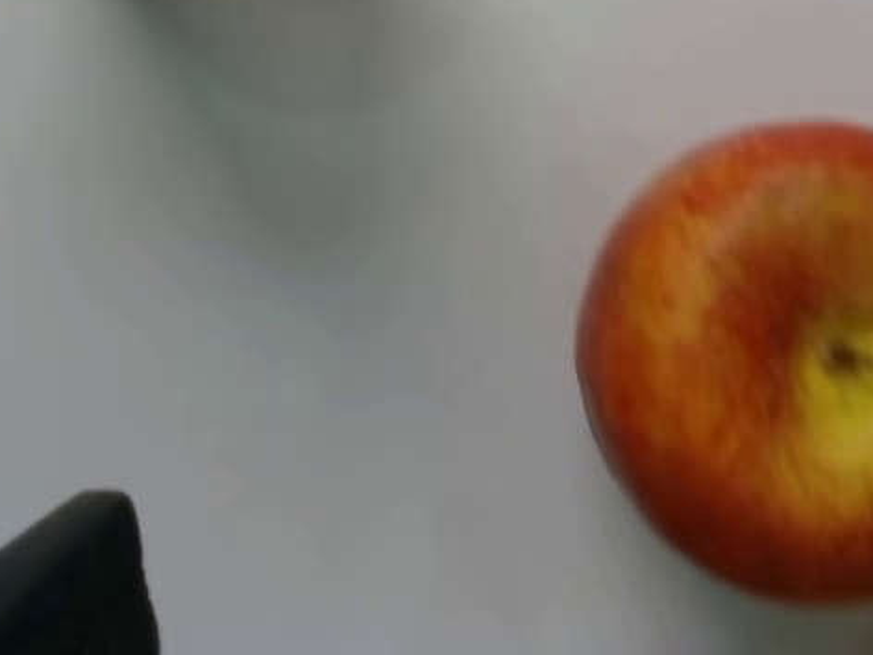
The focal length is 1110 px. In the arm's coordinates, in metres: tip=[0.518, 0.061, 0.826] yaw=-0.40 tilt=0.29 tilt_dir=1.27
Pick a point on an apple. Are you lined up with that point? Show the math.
Apple: at (816, 356)
Going straight down, the gripper lands at: (596, 388)
Gap right in the picture ≈ 0.033 m
Gap up in the picture ≈ 0.005 m
Picture right, in the arm's axes = (cos(yaw), sin(yaw)) = (cos(-0.40), sin(-0.40)) = (0.921, -0.389)
Picture up, in the arm's axes = (-sin(yaw), cos(yaw)) = (0.389, 0.921)
Move = gap right × picture right + gap up × picture up = 0.033 × (0.921, -0.389) + 0.005 × (0.389, 0.921) = (0.032, -0.008) m
Target = tip + move = (0.518, 0.061) + (0.032, -0.008) = (0.550, 0.053) m
Distance to move = √(0.032² + (-0.008)²) = 0.033 m
Lined up (within 0.02 m)? 0.033 ≥ 0.02, so no
